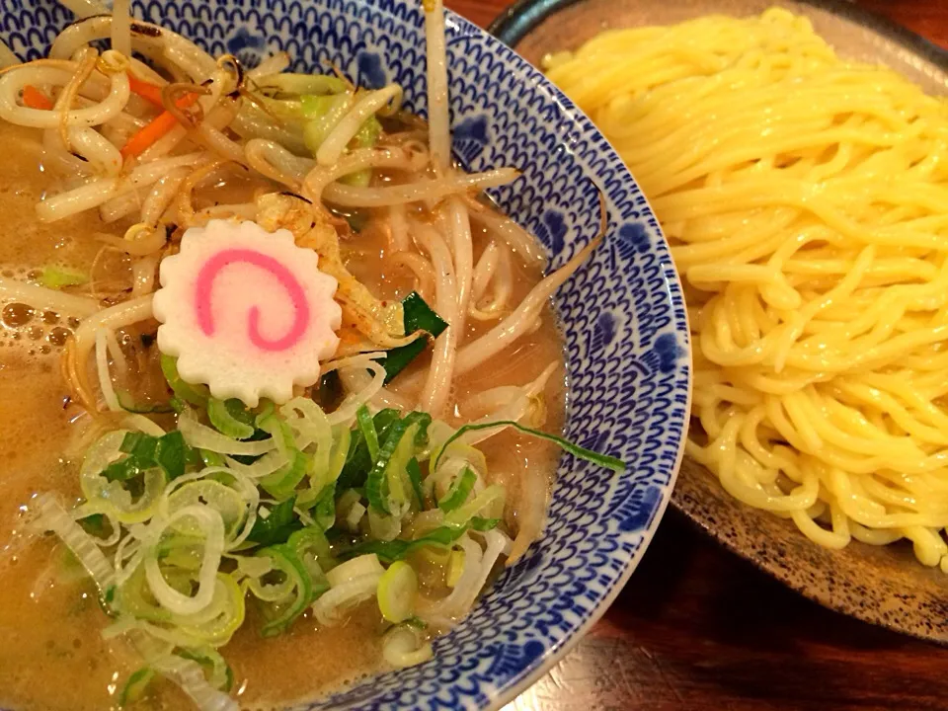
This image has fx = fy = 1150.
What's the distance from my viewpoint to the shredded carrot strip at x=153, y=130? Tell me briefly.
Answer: Somewhere near 296 mm.
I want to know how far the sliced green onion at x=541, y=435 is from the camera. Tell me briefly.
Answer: Roughly 264 mm from the viewpoint.
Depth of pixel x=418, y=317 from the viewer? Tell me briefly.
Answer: 285 mm or so.
